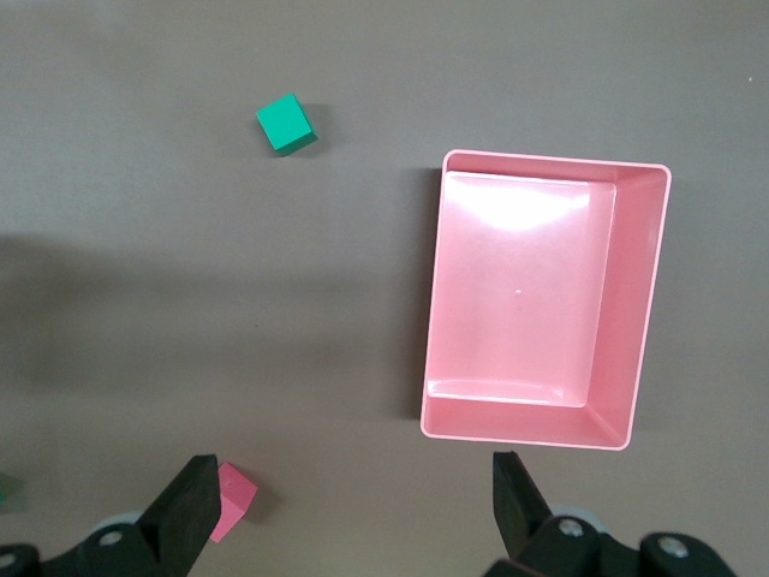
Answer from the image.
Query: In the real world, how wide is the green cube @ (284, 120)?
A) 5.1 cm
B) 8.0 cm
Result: A
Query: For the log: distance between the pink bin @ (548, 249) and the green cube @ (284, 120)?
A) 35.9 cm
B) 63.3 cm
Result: A
